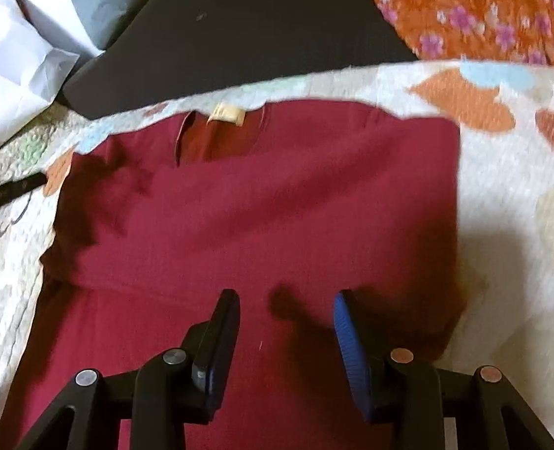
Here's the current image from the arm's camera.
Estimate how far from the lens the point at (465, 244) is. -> 16.2 centimetres
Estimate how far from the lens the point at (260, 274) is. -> 17.4 centimetres
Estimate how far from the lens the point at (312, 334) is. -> 15.6 centimetres
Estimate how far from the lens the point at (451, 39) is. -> 26.0 centimetres
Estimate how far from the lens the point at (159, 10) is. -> 32.2 centimetres
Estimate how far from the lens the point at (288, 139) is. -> 25.1 centimetres
